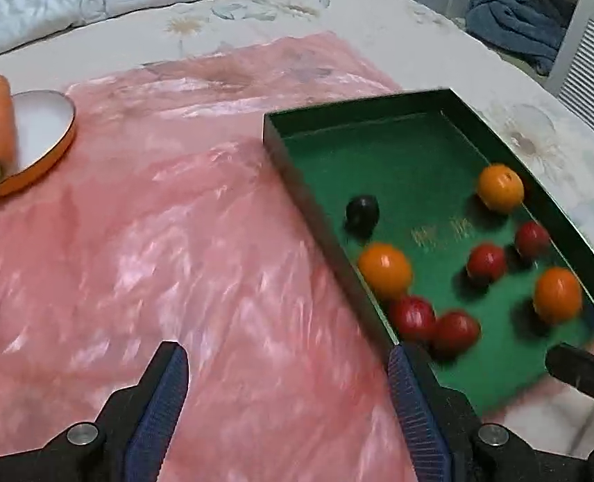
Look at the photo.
(1) How far is the spot at pixel [177, 392] from me, looking through this camera? [meters] Use a full sentence.
Solution: The camera depth at the spot at pixel [177, 392] is 0.105 metres.
(2) Between the spot at pixel [85, 475] and the spot at pixel [2, 91], which is nearer the lens? Use a full sentence.
Solution: Out of the spot at pixel [2, 91] and the spot at pixel [85, 475], closest to the camera is the spot at pixel [85, 475].
(3) From the camera, how far is the spot at pixel [329, 52]? [meters] Use a full sentence.
Solution: The spot at pixel [329, 52] has a depth from the camera of 0.510 metres.
(4) Tell me whether the spot at pixel [549, 480] is closer to the camera than the spot at pixel [558, 376]. Answer yes or no.
Solution: Yes.
(5) What's the range from the camera to the spot at pixel [167, 140]? [meters] Use a full sentence.
Solution: From the lens, the spot at pixel [167, 140] is about 0.380 metres away.
(6) How much is the distance from the spot at pixel [167, 140] to the spot at pixel [85, 475]? [meters] Use a full sentence.
Solution: The spot at pixel [167, 140] and the spot at pixel [85, 475] are 0.355 metres apart.
